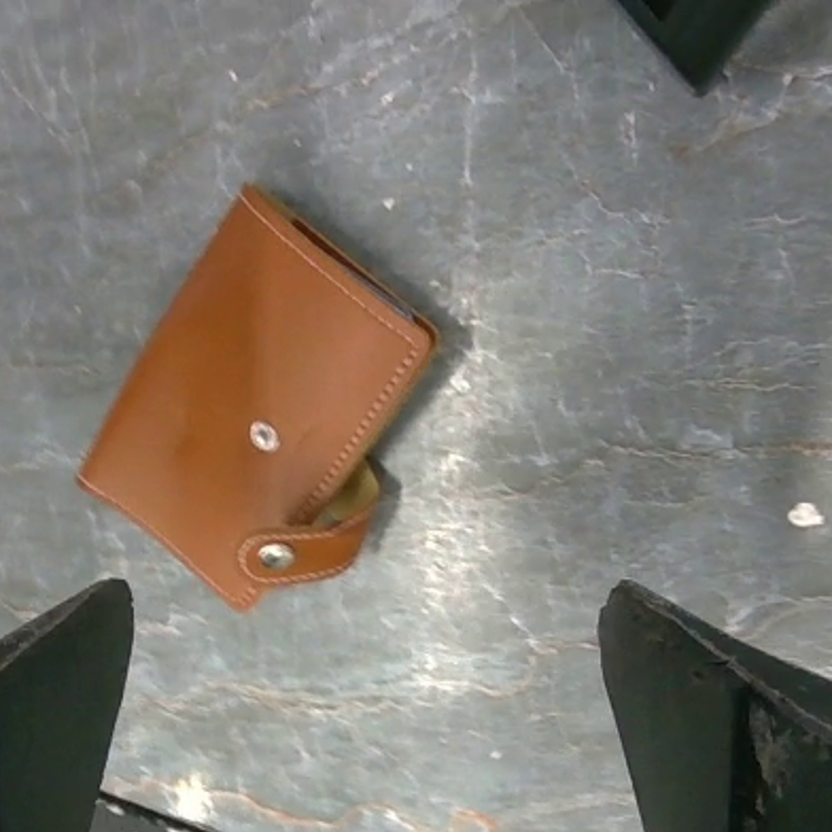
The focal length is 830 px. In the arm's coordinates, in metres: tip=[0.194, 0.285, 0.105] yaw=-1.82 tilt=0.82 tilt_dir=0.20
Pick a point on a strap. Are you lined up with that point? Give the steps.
Strap: pixel (319, 550)
Going straight down, the gripper lands at: (505, 517)
Offset right in the picture ≈ -0.046 m
Offset up in the picture ≈ -0.007 m
Picture right, in the arm's axes = (cos(yaw), sin(yaw)) = (cos(-1.82), sin(-1.82)) = (-0.247, -0.969)
Picture up, in the arm's axes = (-sin(yaw), cos(yaw)) = (0.969, -0.247)
Move = offset right × picture right + offset up × picture up = -0.046 × (-0.247, -0.969) + (-0.007) × (0.969, -0.247) = (0.005, 0.046) m
Target = tip + move = (0.194, 0.285) + (0.005, 0.046) = (0.199, 0.331) m
Length of the move = √(0.005² + 0.046²) = 0.046 m
Lined up (within 0.02 m)? 0.046 ≥ 0.02, so no
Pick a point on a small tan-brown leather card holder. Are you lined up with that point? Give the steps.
Small tan-brown leather card holder: pixel (281, 364)
Going straight down, the gripper lands at: (505, 517)
Offset right in the picture ≈ -0.059 m
Offset up in the picture ≈ 0.044 m
Picture right, in the arm's axes = (cos(yaw), sin(yaw)) = (cos(-1.82), sin(-1.82)) = (-0.247, -0.969)
Picture up, in the arm's axes = (-sin(yaw), cos(yaw)) = (0.969, -0.247)
Move = offset right × picture right + offset up × picture up = -0.059 × (-0.247, -0.969) + 0.044 × (0.969, -0.247) = (0.057, 0.046) m
Target = tip + move = (0.194, 0.285) + (0.057, 0.046) = (0.251, 0.331) m
Length of the move = √(0.057² + 0.046²) = 0.073 m
Lined up (within 0.02 m)? 0.073 ≥ 0.02, so no
